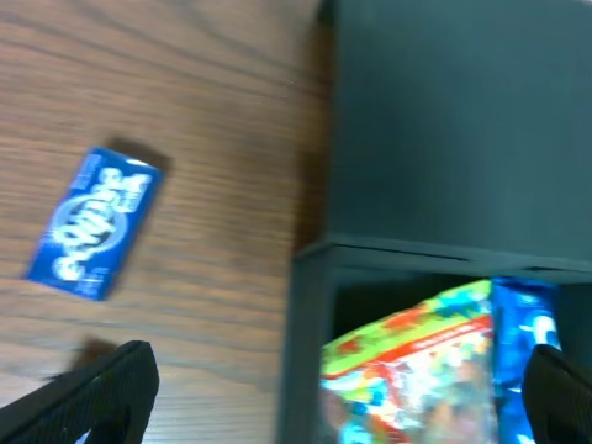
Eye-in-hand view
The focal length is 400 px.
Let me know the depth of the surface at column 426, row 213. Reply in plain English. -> Close to 7.7 in.
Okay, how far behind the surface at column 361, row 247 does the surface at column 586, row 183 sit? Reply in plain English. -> The surface at column 586, row 183 is 1.3 in farther back.
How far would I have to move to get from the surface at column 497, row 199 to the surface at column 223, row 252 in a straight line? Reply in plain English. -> Around 6.4 in, point to point.
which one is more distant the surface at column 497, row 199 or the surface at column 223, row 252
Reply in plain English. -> The surface at column 223, row 252, it's more distant.
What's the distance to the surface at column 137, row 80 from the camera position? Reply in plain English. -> Maybe 10.3 in.
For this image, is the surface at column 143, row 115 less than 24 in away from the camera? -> Yes
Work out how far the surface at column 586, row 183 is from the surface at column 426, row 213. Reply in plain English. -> Somewhere around 4.4 in.
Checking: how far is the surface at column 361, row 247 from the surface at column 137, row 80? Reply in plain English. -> Roughly 7.1 in.
